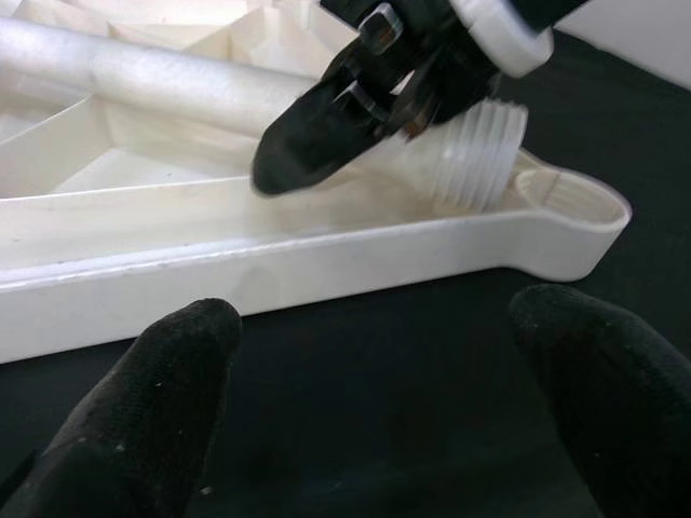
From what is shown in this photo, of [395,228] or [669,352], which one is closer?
[669,352]

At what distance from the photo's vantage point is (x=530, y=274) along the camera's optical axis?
0.797 feet

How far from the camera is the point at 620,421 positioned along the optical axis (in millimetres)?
67

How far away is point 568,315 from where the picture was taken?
8.1cm

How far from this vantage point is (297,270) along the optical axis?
0.18m

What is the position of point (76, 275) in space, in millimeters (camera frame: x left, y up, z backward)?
(110, -7, -176)

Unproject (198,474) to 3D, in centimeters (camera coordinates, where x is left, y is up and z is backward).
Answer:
(2.4, -3.5, -7.0)

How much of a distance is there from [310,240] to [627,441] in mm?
144

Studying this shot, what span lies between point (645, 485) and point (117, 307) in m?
0.17

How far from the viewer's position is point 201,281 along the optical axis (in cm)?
17.2

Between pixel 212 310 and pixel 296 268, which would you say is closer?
pixel 212 310

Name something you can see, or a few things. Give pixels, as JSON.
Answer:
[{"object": "empty corner socket", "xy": [567, 199]}]

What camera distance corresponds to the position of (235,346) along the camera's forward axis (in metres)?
0.09

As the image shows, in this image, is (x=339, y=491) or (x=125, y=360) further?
(x=339, y=491)

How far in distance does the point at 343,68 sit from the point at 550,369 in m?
0.11

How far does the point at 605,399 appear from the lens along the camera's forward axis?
0.229 ft

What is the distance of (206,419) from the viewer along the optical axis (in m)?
0.08

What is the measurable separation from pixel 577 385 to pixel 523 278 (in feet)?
0.58
